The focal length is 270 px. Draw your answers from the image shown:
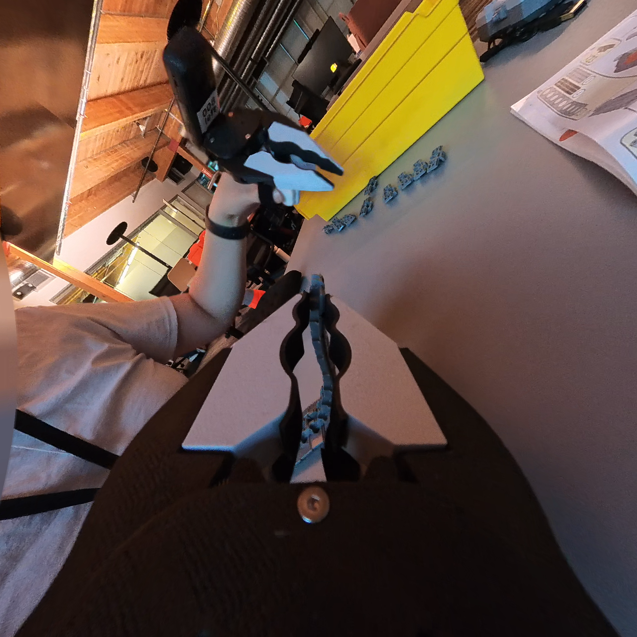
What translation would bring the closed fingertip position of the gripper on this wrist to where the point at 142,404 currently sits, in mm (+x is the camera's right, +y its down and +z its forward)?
(-220, 122, 184)

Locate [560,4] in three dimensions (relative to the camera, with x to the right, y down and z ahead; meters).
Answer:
(0.235, -0.305, 0.260)

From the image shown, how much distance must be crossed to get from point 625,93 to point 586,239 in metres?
0.081

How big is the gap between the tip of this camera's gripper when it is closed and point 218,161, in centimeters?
25.0

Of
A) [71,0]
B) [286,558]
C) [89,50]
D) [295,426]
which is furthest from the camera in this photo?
[89,50]

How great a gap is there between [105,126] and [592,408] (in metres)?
5.755

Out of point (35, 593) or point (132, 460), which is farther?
point (35, 593)

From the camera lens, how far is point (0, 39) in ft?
7.165

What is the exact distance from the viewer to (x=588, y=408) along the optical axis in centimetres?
9.2

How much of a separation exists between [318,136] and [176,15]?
8.798ft

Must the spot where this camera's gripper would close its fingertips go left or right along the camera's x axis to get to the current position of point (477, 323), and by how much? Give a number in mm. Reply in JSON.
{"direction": "right", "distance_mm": 86}

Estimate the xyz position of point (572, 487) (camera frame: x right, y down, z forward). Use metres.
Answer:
(0.080, 0.053, 0.084)

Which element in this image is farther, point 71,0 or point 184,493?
point 71,0

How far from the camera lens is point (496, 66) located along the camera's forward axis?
0.305m

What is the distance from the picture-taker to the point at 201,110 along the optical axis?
0.279 m

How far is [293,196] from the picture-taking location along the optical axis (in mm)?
324

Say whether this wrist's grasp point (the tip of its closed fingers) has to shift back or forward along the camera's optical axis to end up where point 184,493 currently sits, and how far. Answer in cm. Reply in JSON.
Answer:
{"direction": "back", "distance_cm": 9.8}

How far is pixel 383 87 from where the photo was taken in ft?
1.046

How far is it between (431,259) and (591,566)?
170 mm

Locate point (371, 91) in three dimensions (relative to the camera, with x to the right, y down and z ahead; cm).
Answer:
(6.4, -27.5, 32.3)

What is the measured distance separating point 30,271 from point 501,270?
19.500 feet

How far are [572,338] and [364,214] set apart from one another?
279 mm

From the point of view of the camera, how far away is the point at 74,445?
0.879ft

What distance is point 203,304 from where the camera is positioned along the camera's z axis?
0.468m

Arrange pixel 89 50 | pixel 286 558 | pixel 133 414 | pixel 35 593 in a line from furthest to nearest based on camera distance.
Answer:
pixel 89 50 > pixel 133 414 > pixel 35 593 > pixel 286 558

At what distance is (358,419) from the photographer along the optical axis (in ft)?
0.230

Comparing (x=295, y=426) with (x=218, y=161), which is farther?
(x=218, y=161)
